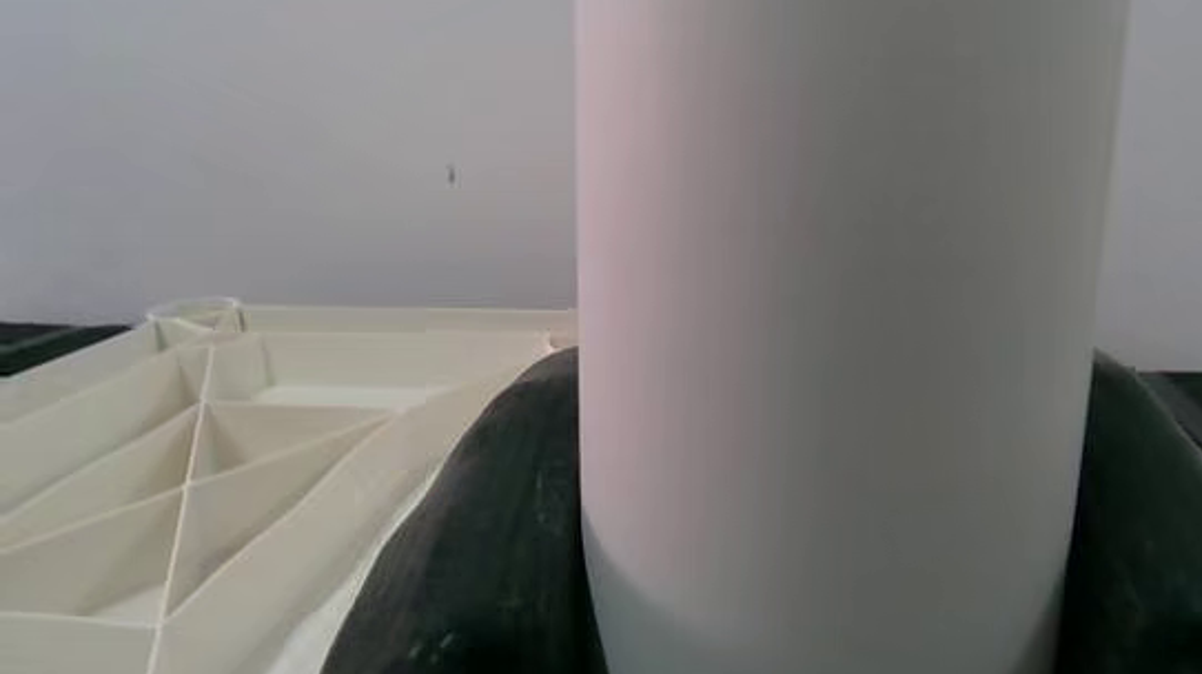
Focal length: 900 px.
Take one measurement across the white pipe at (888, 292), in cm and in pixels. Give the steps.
True size ≈ 3.5 cm
Edge pixels: (579, 292), (1092, 292)
Size in pixels = 1092 - 579 = 513 px
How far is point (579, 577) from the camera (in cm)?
6.5
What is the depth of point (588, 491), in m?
0.066
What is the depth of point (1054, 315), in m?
0.060
